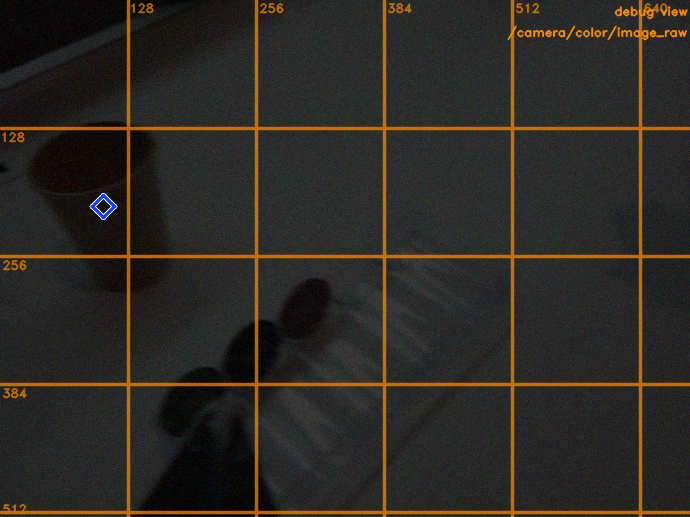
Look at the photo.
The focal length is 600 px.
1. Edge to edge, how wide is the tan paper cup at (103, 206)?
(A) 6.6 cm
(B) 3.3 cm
(A) 6.6 cm
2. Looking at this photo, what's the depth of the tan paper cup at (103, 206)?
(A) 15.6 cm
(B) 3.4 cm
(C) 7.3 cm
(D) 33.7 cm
(D) 33.7 cm
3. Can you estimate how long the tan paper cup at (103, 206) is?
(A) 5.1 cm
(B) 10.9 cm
(B) 10.9 cm
